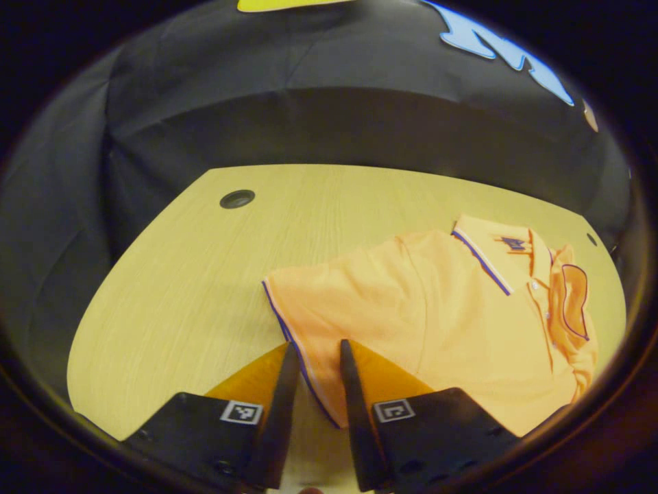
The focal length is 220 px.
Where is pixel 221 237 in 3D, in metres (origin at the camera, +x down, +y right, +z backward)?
(-0.013, -0.125, -0.234)

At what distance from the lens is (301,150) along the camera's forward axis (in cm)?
39.0

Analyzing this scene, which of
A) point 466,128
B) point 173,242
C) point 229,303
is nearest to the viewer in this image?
point 229,303

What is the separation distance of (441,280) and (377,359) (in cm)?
11.7

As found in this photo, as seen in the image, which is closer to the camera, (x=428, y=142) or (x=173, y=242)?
(x=173, y=242)

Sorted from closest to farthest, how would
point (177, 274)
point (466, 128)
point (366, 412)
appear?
1. point (366, 412)
2. point (177, 274)
3. point (466, 128)

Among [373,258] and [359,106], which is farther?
[359,106]

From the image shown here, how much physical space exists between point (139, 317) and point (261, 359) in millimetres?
153

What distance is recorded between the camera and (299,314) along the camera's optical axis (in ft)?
0.517

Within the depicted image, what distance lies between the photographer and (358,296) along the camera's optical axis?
17.4cm

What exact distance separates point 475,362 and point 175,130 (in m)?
0.660

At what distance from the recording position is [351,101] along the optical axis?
307mm

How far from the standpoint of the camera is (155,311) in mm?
154

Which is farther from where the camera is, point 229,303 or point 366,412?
point 229,303

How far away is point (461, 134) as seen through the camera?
31.7 cm

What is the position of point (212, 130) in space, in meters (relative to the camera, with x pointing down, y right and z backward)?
(-0.283, -0.241, -0.352)

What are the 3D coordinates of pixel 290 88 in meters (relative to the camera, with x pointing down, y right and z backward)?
(-0.326, -0.064, -0.294)

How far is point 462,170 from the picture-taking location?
0.377 metres

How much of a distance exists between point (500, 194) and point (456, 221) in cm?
22.7

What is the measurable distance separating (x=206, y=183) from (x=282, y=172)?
0.484ft

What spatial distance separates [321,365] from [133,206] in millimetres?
766

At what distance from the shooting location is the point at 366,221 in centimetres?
25.6

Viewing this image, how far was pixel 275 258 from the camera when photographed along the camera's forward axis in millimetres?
211
